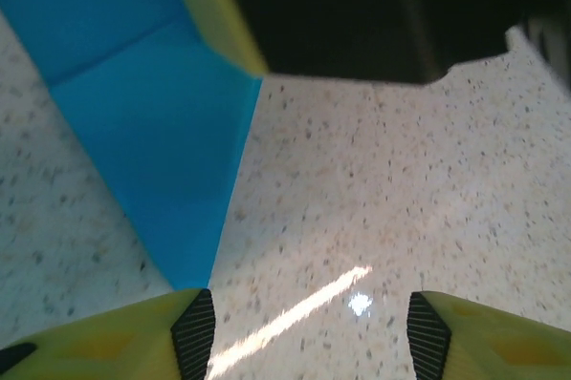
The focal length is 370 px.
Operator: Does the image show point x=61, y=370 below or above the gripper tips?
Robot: In the image, point x=61, y=370 is below the gripper tips.
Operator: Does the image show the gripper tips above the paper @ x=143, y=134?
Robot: No.
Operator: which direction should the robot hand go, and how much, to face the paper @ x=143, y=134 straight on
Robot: The alignment correction needed for the paper @ x=143, y=134 in the end effector's frame is 6.1 centimetres left and 2.3 centimetres up.
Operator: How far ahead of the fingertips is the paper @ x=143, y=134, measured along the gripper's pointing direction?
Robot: In the pointing direction, the distance still to close between the jaws and the paper @ x=143, y=134 is 5.8 centimetres.
